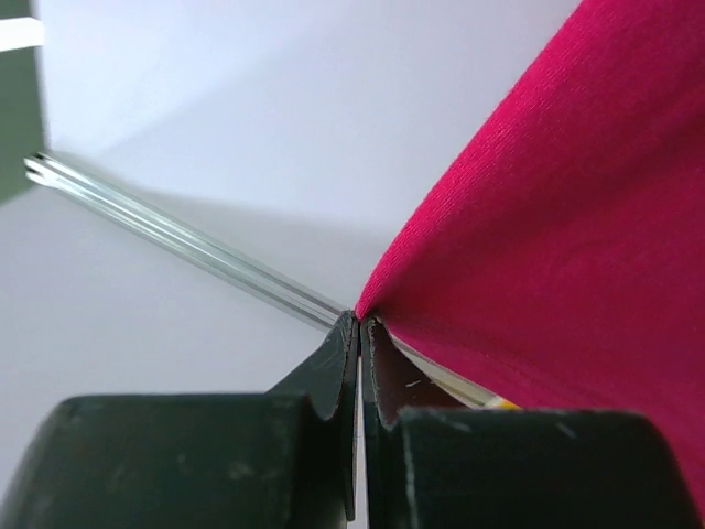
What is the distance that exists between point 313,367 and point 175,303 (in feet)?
1.58

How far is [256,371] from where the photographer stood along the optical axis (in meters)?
0.50

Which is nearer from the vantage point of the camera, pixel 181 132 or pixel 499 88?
pixel 499 88

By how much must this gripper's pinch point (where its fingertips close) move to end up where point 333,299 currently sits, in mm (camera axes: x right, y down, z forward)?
(-35, 28, 446)

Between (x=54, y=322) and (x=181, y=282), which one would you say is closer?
(x=54, y=322)

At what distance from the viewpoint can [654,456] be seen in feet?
0.10

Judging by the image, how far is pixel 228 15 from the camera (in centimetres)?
40.0

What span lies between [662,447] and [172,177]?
0.58m

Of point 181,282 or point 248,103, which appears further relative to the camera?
point 181,282

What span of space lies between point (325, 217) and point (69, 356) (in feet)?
1.02

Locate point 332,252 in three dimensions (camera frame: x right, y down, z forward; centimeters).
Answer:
(-3.3, -1.6, 54.8)

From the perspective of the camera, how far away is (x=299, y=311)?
0.57 m

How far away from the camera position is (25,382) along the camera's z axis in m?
0.41

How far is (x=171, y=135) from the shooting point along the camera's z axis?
49.6 cm

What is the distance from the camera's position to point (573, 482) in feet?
0.10

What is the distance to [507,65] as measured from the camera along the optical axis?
1.224ft

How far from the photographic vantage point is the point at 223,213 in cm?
54.9

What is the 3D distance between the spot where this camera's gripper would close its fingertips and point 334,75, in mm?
330

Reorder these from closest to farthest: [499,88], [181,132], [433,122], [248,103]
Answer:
[499,88] < [433,122] < [248,103] < [181,132]

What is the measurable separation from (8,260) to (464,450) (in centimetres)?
60.9

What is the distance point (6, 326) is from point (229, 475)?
544 millimetres

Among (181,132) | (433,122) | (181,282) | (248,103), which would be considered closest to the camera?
(433,122)

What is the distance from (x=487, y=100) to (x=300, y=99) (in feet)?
0.60

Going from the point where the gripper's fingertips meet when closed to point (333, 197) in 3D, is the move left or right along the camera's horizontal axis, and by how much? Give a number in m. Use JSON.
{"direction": "left", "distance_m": 0.030}

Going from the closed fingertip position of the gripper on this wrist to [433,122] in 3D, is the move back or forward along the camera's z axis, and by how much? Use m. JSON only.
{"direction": "forward", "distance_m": 0.269}

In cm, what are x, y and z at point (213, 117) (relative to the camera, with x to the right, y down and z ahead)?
(-15.9, -16.2, 46.9)

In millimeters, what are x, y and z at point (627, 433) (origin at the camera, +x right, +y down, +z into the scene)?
(20, 13, 32)
